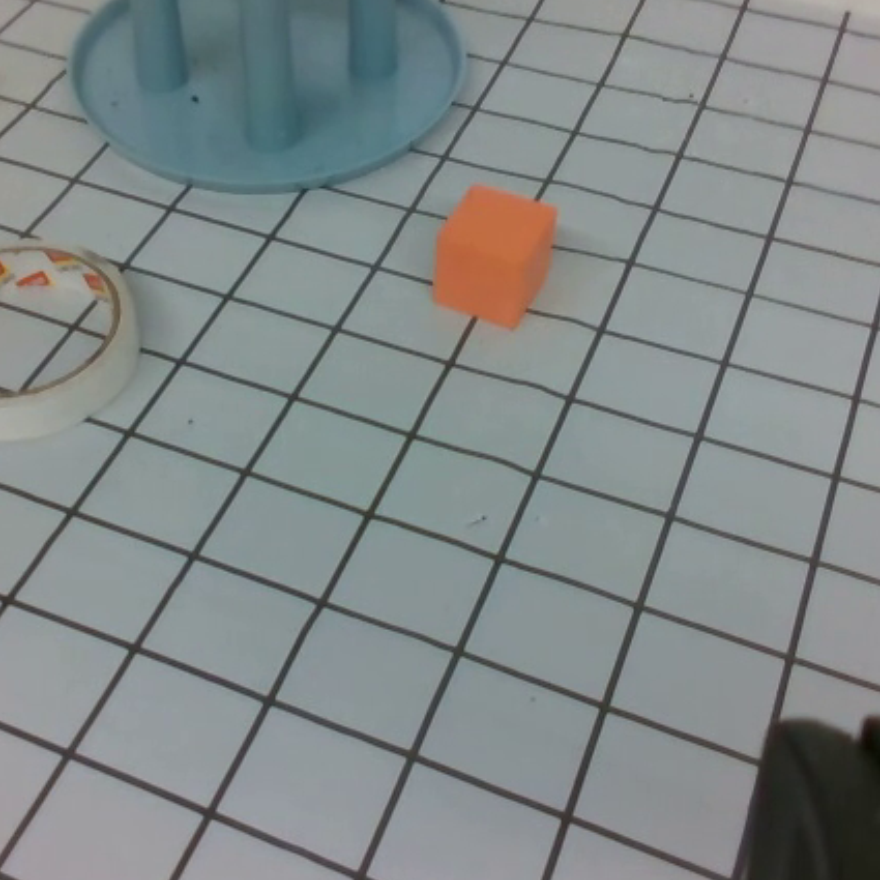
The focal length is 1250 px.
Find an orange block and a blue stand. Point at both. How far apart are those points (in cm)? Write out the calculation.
Orange block: pixel (493, 245), depth ≈ 47.4 cm
Blue stand: pixel (264, 69), depth ≈ 53.8 cm
Difference in the image plane ≈ 12.5 cm
Depth difference = 53.8 - 47.4 = 6.4 cm
Total distance = √(difference in the image plane² + depth difference²) = √(12.5² + 6.4²) = 14.0 cm
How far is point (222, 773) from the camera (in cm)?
37.5
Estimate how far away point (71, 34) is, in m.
0.630
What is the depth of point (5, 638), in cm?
40.6
